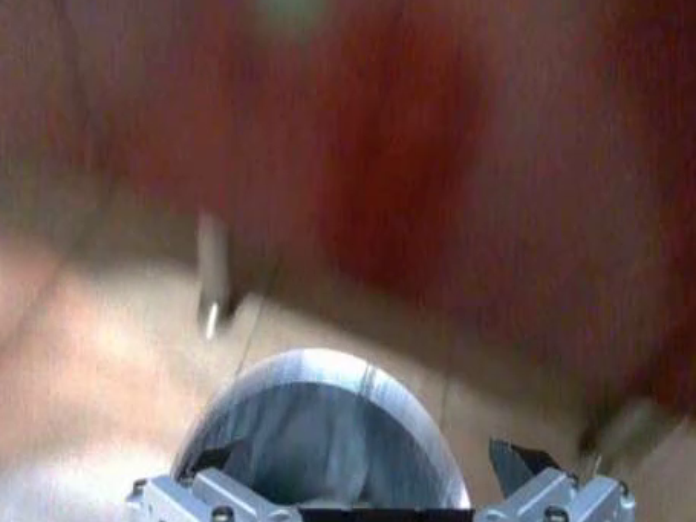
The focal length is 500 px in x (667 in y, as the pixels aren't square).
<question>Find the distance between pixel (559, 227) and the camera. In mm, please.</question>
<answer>Approx. 519 millimeters.</answer>
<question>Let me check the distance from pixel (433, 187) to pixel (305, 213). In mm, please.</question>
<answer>Approx. 156 millimeters.</answer>
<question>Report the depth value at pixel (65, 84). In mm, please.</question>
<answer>Approx. 583 millimeters.</answer>
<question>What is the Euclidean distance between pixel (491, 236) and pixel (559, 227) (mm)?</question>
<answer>Approx. 68 millimeters.</answer>
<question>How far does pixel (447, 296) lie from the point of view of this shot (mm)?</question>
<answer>Approx. 605 millimeters.</answer>
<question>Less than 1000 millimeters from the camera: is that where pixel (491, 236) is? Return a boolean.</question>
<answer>True</answer>
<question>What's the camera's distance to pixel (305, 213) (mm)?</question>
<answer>Approx. 597 millimeters.</answer>
